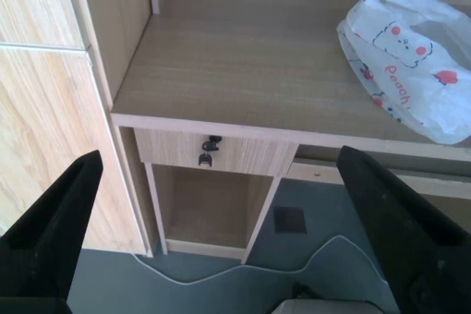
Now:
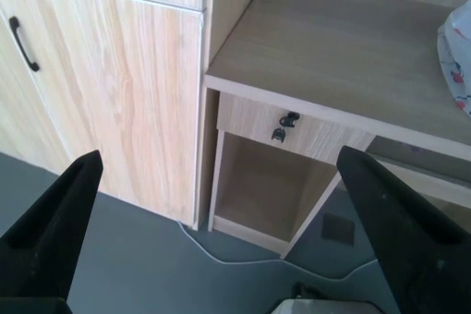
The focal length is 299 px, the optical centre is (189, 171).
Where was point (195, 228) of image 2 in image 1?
[150, 255]
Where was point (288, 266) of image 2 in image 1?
[250, 269]
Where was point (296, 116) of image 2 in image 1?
[218, 139]
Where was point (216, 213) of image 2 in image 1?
[167, 237]
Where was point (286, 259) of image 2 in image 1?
[247, 264]
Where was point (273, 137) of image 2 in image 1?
[200, 162]
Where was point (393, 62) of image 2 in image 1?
[302, 63]
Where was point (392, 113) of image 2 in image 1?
[310, 119]
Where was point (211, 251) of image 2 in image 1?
[172, 275]
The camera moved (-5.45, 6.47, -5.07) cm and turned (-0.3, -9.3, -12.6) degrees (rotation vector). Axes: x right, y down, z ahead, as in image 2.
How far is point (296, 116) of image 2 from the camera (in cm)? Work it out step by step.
Same point in image 1: (218, 139)
Lens distortion: small
With the camera's turn undone = (218, 139) rotated by (0.3, 9.3, 12.6) degrees = (275, 149)
Parallax in y = 149 - 116 = 33 px
Pixels from centre = 149 - 171 = -22 px
Depth = (focal length · move down - pixels from centre · move ahead) / parallax = (299 · 6.47 - (-22) · (-5.07)) / 33 = (1934.53 - 111.54) / 33 = 1822.99 / 33 = 55.2 cm
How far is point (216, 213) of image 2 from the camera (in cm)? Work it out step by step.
Same point in image 1: (167, 237)
Lens distortion: small
With the camera's turn undone = (167, 237) rotated by (0.3, 9.3, 12.6) degrees = (202, 234)
Parallax in y = 234 - 213 = 21 px
Pixels from centre = 234 - 171 = 63 px
Depth = (focal length · move down - pixels from centre · move ahead) / parallax = (299 · 6.47 - 63 · (-5.07)) / 21 = (1934.53 - (-319.41)) / 21 = 2253.94 / 21 = 107.3 cm
